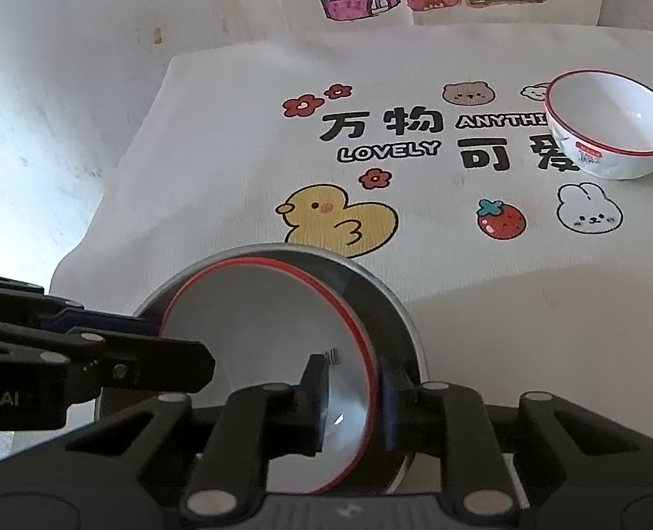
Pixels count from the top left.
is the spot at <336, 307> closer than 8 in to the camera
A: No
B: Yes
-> B
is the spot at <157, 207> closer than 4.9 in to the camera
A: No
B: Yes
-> A
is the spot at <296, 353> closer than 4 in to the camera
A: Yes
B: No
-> B
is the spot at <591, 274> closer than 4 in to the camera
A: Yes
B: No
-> B
